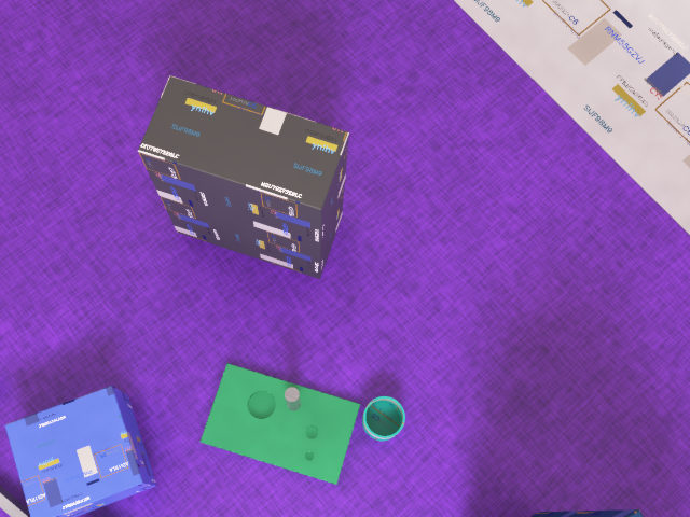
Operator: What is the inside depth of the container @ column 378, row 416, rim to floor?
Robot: 0.028 m
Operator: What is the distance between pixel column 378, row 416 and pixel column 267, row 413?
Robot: 0.094 m
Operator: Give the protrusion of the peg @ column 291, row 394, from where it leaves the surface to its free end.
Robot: 0.063 m
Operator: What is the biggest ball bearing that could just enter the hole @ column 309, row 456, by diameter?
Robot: 0.007 m
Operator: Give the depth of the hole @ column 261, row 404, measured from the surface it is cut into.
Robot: 0.005 m
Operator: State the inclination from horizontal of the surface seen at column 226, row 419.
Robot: 0 deg
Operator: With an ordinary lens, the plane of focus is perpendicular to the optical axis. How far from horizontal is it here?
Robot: 16 deg
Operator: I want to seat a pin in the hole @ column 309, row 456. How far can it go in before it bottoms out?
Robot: 0.003 m
